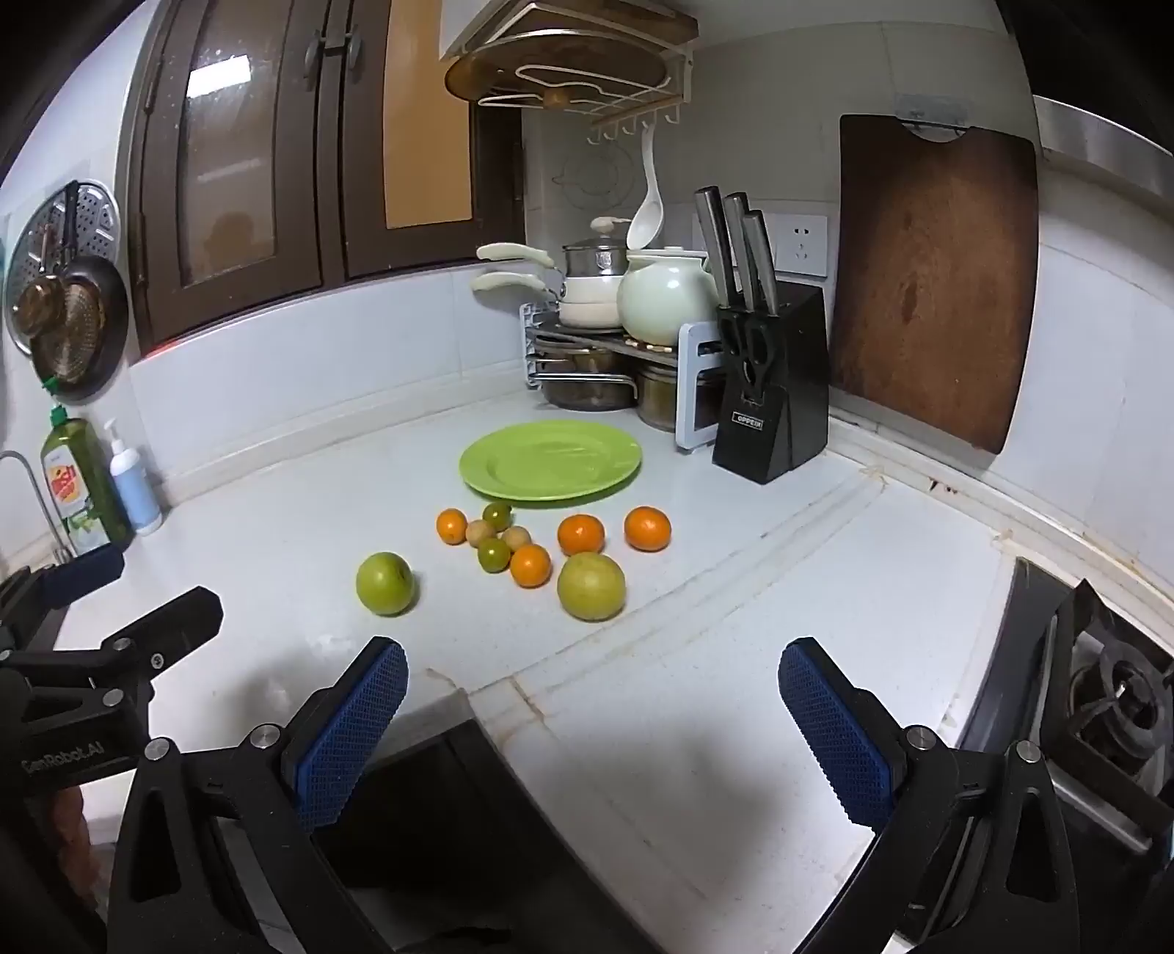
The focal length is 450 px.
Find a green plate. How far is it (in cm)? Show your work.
Position in the image: (540, 461)
Opposite edges: (460, 472), (641, 449)
Apparent size = √((641 − 460)² + (472 − 449)²) = 182 px
Actual size ≈ 21.9 cm
Distance from the camera = focal length × actual size / apparent size = 450 × 21.9 / 182 = 54.1 cm
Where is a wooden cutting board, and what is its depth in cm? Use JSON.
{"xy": [923, 316], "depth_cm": 39.4}
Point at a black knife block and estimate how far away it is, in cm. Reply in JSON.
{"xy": [772, 435], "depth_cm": 47.7}
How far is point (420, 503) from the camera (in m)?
0.491
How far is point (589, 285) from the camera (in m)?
0.645
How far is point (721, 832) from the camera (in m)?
0.189
